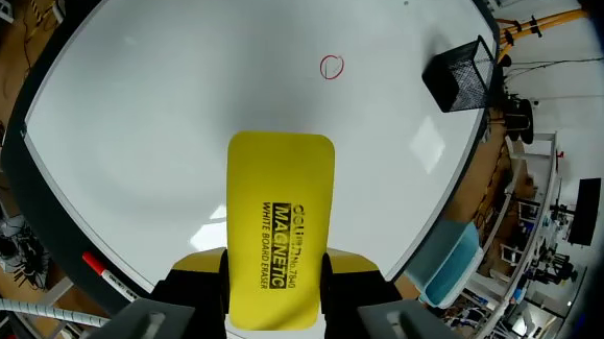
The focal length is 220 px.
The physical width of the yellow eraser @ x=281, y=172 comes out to 4.3 cm.
